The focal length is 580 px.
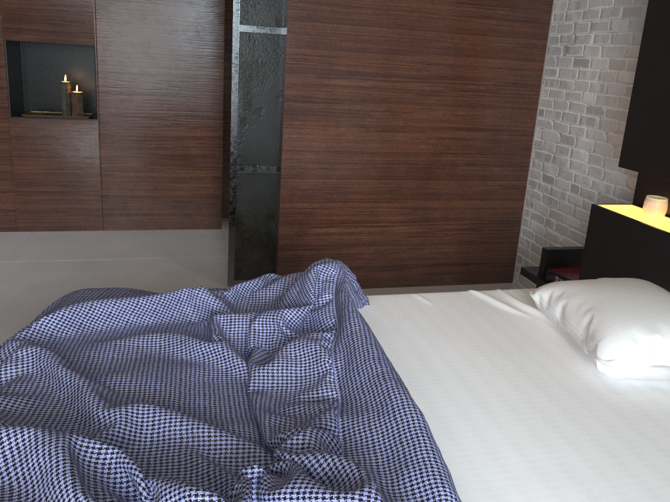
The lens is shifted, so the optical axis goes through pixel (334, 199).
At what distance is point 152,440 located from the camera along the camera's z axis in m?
1.18

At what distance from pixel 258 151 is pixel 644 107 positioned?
6.15 feet

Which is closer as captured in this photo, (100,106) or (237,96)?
(237,96)

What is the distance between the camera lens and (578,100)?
3.06 meters

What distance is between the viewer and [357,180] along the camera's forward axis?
3250 mm

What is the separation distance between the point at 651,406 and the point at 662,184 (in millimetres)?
1160

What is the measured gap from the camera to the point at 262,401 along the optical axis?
1.37 m

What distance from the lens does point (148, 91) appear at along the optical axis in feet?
13.2

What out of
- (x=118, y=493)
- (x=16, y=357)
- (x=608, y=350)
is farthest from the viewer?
(x=608, y=350)

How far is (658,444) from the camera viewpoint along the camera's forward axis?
1441 mm

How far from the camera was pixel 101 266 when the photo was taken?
3517mm

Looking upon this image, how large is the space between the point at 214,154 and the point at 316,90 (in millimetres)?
1432

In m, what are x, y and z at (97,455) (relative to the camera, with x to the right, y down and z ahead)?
(-0.43, 0.46, 1.04)

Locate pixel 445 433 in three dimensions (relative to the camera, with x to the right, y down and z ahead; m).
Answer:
(0.28, 0.58, 1.43)

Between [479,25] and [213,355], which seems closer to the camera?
[213,355]

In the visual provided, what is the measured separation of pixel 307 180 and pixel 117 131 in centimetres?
166

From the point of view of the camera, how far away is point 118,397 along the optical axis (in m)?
1.33

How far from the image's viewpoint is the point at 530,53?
331 cm

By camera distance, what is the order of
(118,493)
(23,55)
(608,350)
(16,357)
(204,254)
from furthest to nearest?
(23,55), (204,254), (608,350), (16,357), (118,493)

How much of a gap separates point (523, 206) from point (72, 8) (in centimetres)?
316

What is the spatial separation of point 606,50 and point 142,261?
2.90 m

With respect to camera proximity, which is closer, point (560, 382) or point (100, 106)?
point (560, 382)

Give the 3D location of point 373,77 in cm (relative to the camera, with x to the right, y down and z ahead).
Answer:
(21, -66, 313)
